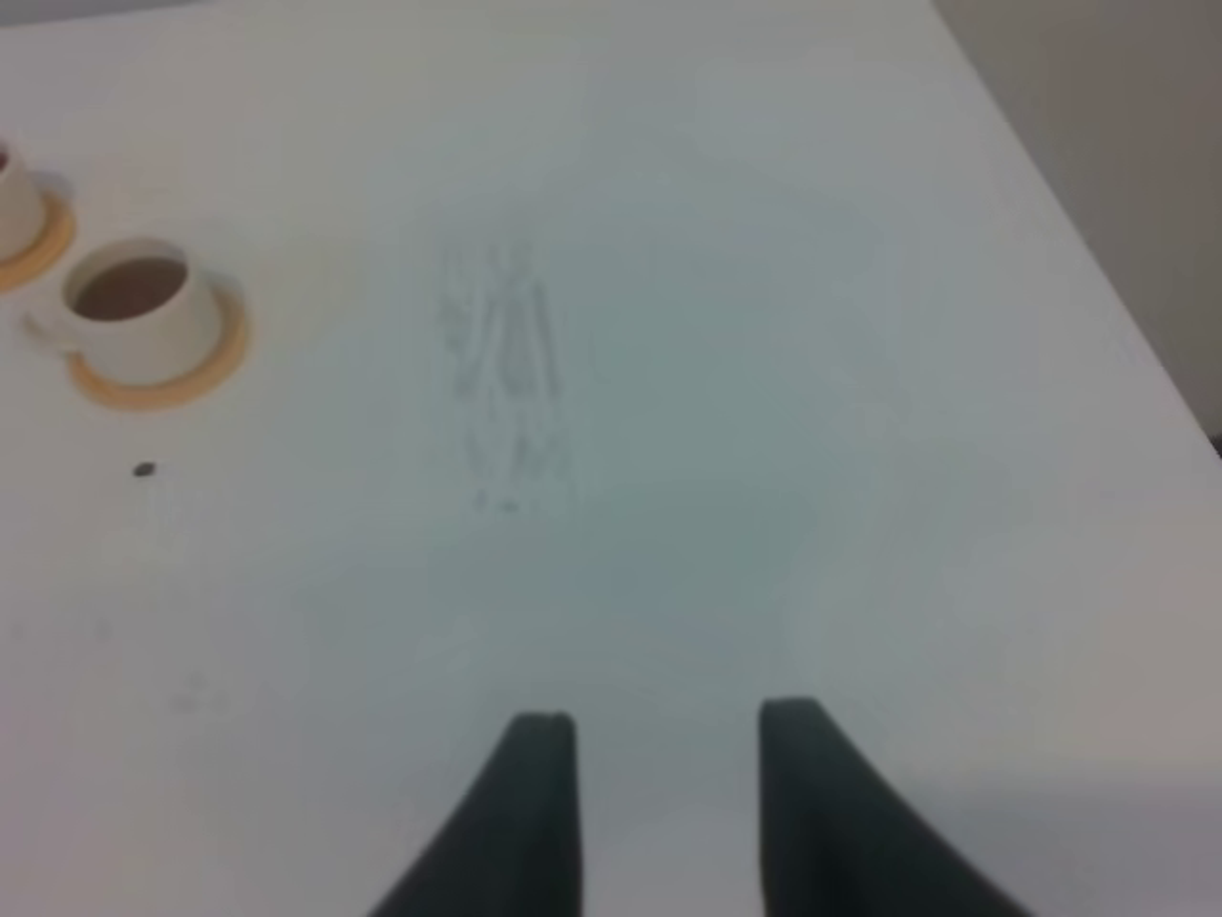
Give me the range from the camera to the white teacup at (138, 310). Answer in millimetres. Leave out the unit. 477
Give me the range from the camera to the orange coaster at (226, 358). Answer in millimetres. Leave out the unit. 481
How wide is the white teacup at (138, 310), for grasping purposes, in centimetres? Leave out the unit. 6.0
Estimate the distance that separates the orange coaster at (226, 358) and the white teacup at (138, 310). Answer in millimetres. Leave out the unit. 39
